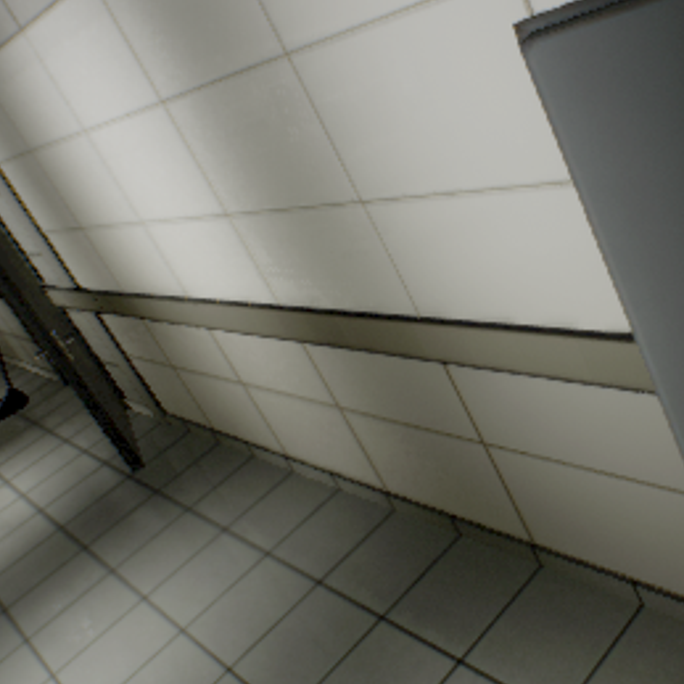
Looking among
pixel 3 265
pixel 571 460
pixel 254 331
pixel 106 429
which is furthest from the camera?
pixel 106 429

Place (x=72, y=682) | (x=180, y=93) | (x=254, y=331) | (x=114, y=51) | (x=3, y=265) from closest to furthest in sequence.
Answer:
(x=180, y=93) → (x=114, y=51) → (x=254, y=331) → (x=72, y=682) → (x=3, y=265)

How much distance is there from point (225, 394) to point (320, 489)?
89 cm

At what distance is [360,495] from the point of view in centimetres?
438

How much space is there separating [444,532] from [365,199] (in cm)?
174

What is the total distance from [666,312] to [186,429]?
17.5 feet

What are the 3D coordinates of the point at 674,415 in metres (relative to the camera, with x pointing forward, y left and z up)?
(1.37, -0.57, -0.13)

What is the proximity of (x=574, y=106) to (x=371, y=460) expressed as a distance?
3022mm

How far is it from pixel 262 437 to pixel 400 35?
10.9ft

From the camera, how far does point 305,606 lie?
152 inches

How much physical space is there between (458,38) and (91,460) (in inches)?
213

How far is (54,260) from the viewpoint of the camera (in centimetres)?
617

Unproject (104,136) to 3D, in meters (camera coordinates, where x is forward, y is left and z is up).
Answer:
(4.11, 1.05, 0.96)

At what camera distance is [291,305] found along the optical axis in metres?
3.65

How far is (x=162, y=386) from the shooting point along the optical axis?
6.18 m

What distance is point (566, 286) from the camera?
218 centimetres

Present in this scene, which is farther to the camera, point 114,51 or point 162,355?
point 162,355

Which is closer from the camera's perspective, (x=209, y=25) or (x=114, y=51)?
(x=209, y=25)

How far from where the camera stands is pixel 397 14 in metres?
2.07

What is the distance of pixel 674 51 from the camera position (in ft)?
3.37

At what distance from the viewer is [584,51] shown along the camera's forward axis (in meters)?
1.10

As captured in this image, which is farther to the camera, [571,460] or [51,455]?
[51,455]

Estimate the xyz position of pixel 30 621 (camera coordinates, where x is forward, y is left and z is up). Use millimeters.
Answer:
(5006, 1602, -1479)
